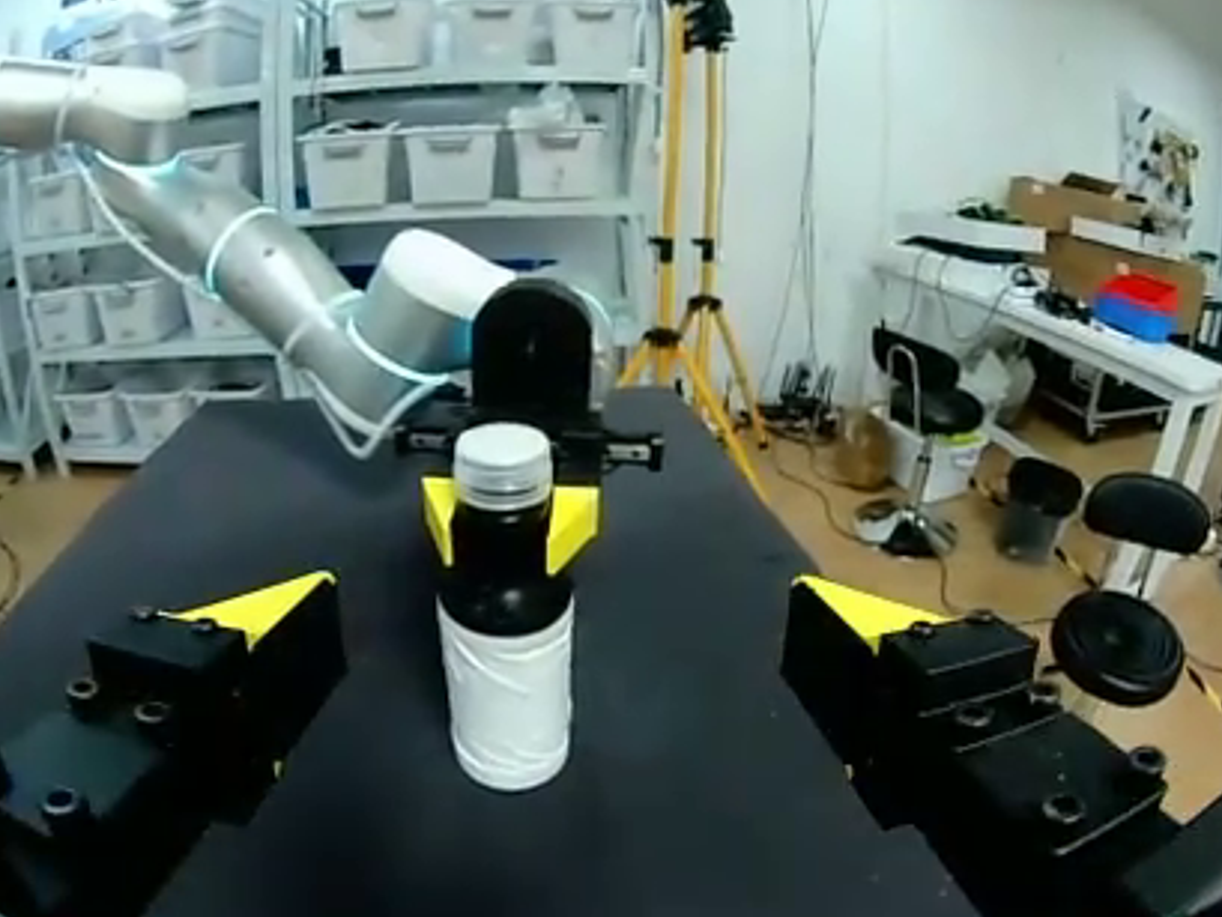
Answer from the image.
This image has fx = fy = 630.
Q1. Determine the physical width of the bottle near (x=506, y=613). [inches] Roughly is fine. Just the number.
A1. 2

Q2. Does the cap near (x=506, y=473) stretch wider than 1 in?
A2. Yes.

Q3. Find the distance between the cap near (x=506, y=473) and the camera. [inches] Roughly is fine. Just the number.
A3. 9

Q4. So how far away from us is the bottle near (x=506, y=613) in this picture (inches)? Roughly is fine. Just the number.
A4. 10

